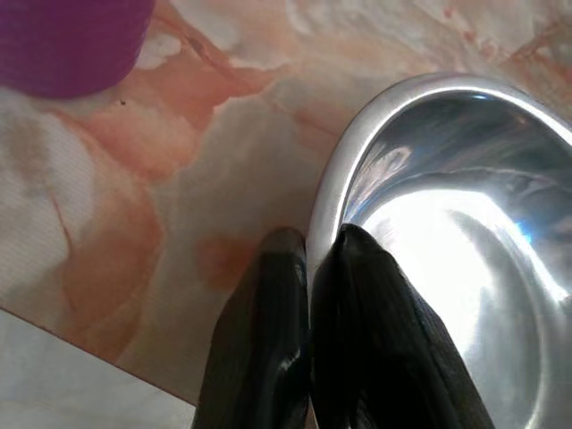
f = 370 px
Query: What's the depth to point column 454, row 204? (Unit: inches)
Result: ~6 inches.
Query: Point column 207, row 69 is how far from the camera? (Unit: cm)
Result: ~16 centimetres.
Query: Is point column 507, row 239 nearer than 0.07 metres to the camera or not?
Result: No.
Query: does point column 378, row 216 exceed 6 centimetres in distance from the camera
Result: Yes.
